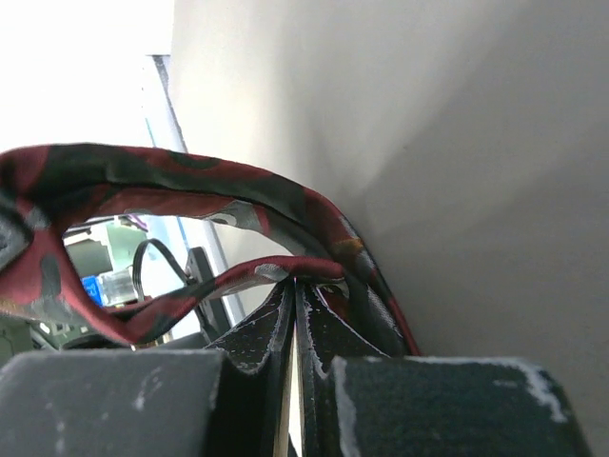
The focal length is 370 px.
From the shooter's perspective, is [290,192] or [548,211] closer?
[548,211]

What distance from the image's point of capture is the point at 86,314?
3.76 inches

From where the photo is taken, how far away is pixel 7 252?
0.301ft

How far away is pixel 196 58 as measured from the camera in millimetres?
232

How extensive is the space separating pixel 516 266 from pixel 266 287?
0.519 ft

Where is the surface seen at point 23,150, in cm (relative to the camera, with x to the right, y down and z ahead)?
(-7.1, -2.0, 9.2)

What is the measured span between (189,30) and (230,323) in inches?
8.40

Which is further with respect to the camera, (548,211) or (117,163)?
(117,163)

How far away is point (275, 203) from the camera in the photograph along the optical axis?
0.406ft

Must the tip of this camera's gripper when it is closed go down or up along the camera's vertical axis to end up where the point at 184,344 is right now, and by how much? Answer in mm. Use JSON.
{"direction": "down", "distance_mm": 71}

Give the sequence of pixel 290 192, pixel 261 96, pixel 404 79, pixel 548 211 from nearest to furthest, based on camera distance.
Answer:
pixel 548 211 < pixel 404 79 < pixel 290 192 < pixel 261 96

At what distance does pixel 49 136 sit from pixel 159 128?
0.552ft

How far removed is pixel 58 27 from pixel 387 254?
1.219 ft

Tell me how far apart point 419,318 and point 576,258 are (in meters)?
0.05

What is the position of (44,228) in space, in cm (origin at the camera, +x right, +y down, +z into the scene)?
(-6.7, -0.1, 9.5)

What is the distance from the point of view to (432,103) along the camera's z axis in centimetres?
8.8

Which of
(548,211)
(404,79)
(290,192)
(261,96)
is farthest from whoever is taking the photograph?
(261,96)

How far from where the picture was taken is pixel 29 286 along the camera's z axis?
0.313 feet

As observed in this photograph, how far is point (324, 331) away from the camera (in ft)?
0.29

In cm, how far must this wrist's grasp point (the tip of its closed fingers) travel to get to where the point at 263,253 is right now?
6.3

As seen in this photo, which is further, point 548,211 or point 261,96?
point 261,96

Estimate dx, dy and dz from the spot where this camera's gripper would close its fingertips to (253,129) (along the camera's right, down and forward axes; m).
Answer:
(-0.021, -0.070, 0.032)

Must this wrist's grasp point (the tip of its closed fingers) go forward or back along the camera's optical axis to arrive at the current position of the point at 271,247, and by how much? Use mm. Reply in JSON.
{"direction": "forward", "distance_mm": 45}

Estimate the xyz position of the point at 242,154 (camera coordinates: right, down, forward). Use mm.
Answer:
(-33, -41, 201)

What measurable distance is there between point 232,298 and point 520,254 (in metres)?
0.23

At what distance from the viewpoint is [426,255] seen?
10.0cm

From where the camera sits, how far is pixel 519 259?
0.08 m
